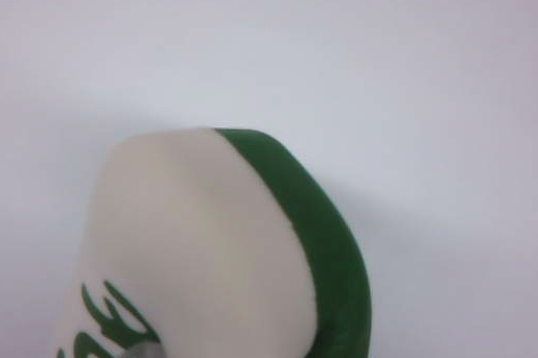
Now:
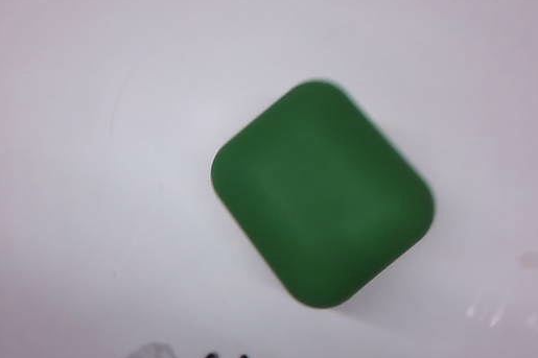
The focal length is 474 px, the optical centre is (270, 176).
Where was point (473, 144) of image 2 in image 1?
[392, 318]
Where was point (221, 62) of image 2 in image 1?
[20, 164]
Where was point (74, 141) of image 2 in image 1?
out of view
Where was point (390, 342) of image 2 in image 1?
out of view
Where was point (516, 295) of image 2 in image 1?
out of view
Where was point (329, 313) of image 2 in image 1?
out of view
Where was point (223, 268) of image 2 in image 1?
out of view
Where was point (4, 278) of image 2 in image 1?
out of view
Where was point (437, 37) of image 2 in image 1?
[353, 153]
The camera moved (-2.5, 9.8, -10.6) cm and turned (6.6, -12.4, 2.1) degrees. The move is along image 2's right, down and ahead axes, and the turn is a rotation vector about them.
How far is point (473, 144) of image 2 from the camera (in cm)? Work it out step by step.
Same point in image 1: (392, 318)
Lens distortion: small
With the camera's turn undone = (392, 318) rotated by (-6.6, 12.4, -2.1) degrees = (526, 389)
Disparity in y = 389 - 144 = 245 px
Pixels from centre = 389 - 176 = 213 px
Depth = (focal length * move down - pixels from centre * move ahead) / disparity = (474 * 9.8 - 213 * (-10.6)) / 245 = (4645.2 - (-2257.8)) / 245 = 6903 / 245 = 28.2 cm
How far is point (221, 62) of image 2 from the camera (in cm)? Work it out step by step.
Same point in image 1: (20, 164)
Lens distortion: small
With the camera's turn undone = (20, 164) rotated by (-6.6, 12.4, -2.1) degrees = (139, 224)
Disparity in y = 224 - 62 = 162 px
Pixels from centre = 224 - 176 = 48 px
Depth = (focal length * move down - pixels from centre * move ahead) / disparity = (474 * 9.8 - 48 * (-10.6)) / 162 = (4645.2 - (-508.8)) / 162 = 5154 / 162 = 31.8 cm
